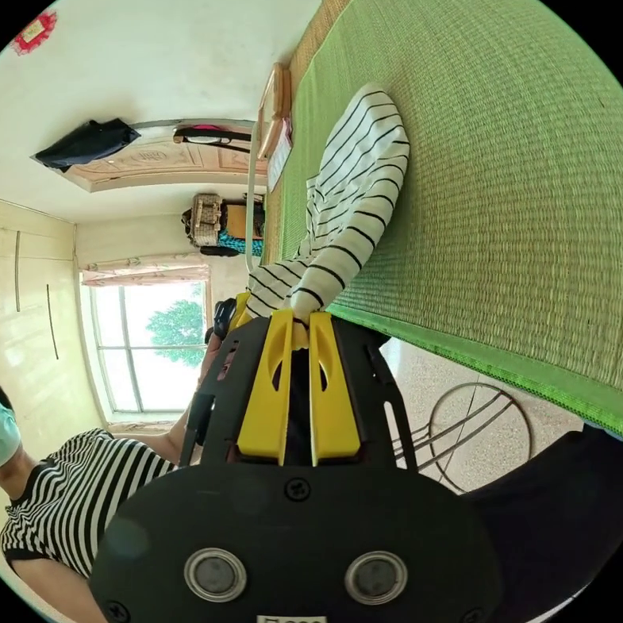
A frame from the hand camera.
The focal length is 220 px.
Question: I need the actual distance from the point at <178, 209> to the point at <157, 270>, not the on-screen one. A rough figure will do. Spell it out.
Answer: three feet

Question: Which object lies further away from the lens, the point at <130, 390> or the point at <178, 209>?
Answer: the point at <130, 390>

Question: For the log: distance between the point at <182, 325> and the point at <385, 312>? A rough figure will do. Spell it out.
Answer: twelve feet

